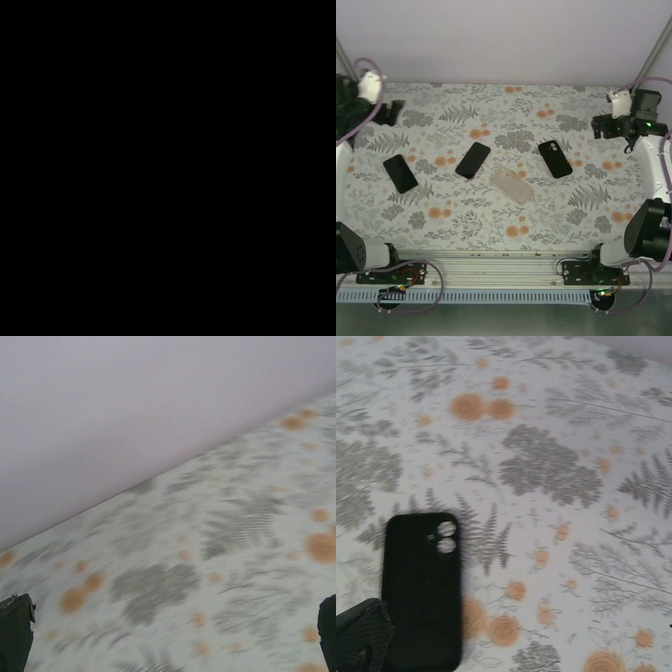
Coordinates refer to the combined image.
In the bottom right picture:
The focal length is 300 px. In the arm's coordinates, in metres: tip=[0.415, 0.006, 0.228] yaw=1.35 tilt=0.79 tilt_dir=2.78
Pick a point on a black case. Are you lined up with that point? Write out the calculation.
Black case: at (421, 589)
Going straight down, the gripper lands at: (507, 613)
Gap right in the picture: about -0.086 m
Gap up in the picture: about 0.023 m
Picture right, in the arm's axes = (cos(yaw), sin(yaw)) = (cos(1.35), sin(1.35)) = (0.219, 0.976)
Picture up, in the arm's axes = (-sin(yaw), cos(yaw)) = (-0.976, 0.219)
Move = gap right * picture right + gap up * picture up = -0.086 * (0.219, 0.976) + 0.023 * (-0.976, 0.219) = (-0.041, -0.079) m
Target = tip + move = (0.415, 0.006) + (-0.041, -0.079) = (0.374, -0.073) m
Distance to move = sqrt((-0.041)^2 + (-0.079)^2) = 0.089 m
Lined up (within 0.02 m)? 0.089 >= 0.02, so no
